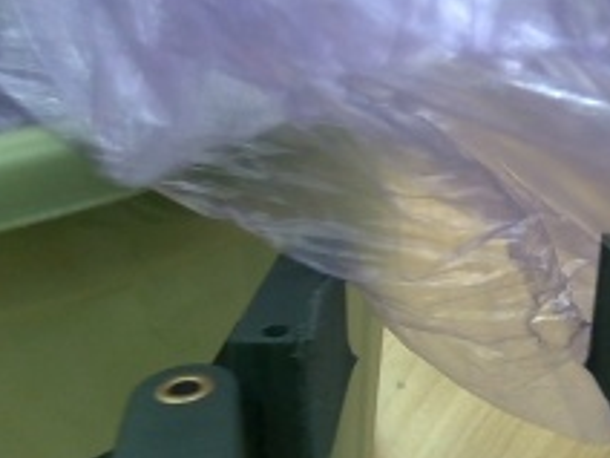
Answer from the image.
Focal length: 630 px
### What depth would a depth sensor at the camera report for point <444, 439>? A rough figure will do. Write numbers in words.
two hundred sixty-seven millimetres

### Estimate how far point <559, 243> lies from point <352, 191> in the physical scene. A rough figure will do. Write numbers in words.
thirty-eight millimetres

### Find the depth of point <539, 151>. A rough figure will do. Write numbers in words.
one hundred ten millimetres

